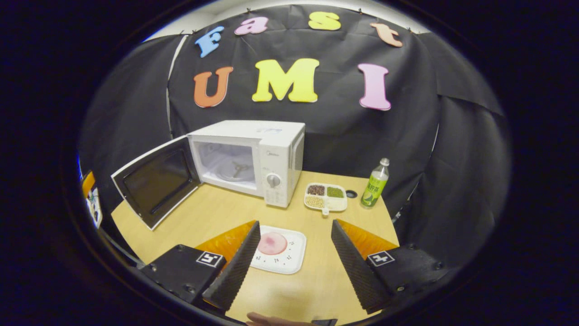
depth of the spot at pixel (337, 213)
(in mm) Looks like 448 millimeters.
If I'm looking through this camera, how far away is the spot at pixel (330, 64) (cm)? 51.1 centimeters, roughly.
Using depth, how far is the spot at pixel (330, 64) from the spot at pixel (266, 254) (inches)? I get 34.0 inches.
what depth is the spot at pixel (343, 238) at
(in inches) About 4.1 inches.
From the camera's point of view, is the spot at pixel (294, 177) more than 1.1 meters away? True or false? false
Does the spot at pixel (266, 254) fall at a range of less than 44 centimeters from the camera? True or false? true
